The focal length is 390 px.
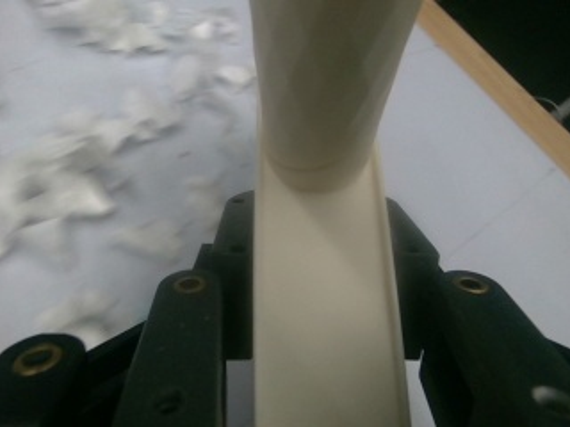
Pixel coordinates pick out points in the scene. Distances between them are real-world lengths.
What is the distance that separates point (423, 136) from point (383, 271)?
0.170 m

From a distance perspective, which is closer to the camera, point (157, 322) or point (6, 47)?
point (157, 322)

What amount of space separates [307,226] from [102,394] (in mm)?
49

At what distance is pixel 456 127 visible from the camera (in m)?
0.244

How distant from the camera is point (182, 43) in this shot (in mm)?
197

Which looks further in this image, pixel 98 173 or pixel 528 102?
pixel 528 102

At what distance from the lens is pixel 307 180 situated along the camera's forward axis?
0.294 ft

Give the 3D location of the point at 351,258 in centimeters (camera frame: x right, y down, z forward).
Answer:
(1.4, 0.9, 8.1)

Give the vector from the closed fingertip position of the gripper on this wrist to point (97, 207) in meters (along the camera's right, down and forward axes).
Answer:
(-0.074, -0.009, 0.026)

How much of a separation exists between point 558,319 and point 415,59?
7.19 inches

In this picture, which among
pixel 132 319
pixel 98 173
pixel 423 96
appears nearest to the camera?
pixel 132 319

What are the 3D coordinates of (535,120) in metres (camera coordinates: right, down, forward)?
(0.205, -0.077, 0.319)

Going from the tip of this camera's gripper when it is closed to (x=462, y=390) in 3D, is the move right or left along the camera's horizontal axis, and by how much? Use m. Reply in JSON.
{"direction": "right", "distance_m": 0.021}

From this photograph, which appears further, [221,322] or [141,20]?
[141,20]

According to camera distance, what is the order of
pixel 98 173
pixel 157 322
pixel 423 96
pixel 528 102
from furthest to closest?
1. pixel 528 102
2. pixel 423 96
3. pixel 98 173
4. pixel 157 322

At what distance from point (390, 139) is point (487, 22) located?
5.441 ft

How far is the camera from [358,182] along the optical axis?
0.092 meters

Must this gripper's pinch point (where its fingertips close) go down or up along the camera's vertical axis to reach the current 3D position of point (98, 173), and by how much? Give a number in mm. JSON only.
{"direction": "up", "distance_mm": 22}

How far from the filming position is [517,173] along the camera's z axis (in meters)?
0.242

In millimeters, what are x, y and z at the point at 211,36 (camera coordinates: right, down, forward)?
(-40, -96, 208)

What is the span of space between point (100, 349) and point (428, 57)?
0.932 feet

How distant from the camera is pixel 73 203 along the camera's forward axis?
0.447 ft

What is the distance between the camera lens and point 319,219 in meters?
0.086

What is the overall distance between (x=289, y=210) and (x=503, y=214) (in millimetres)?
177

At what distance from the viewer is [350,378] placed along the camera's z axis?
68 mm

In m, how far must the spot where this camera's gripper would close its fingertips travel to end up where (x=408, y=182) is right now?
0.110

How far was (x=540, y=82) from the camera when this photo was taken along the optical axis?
4.512 ft
